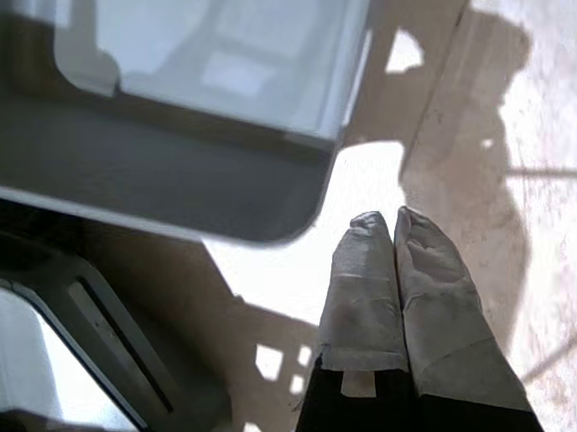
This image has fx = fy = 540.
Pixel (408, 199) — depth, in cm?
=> roughly 55.8 cm
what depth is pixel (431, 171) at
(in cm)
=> roughly 54.8 cm
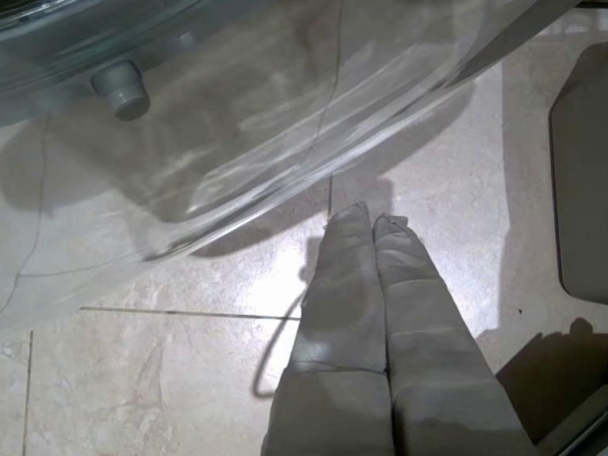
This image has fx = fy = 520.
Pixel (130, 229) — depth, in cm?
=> roughly 62.4 cm
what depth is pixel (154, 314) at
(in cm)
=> roughly 61.8 cm
